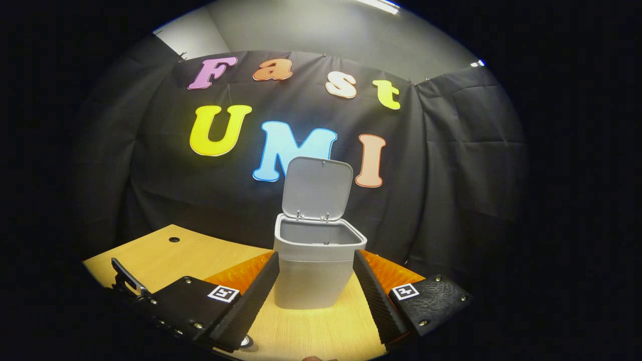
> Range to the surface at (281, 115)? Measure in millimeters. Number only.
684
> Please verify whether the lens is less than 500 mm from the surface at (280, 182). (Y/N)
N
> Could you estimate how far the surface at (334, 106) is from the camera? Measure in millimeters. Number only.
744
